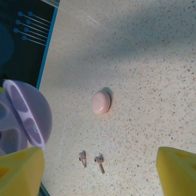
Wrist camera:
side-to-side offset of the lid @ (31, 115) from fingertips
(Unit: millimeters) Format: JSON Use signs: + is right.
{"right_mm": -41}
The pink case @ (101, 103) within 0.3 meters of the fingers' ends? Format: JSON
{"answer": true}
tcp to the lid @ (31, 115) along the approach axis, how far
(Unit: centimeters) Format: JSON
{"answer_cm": 2.0}
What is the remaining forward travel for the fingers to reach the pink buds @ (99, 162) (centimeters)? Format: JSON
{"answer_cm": 17.0}
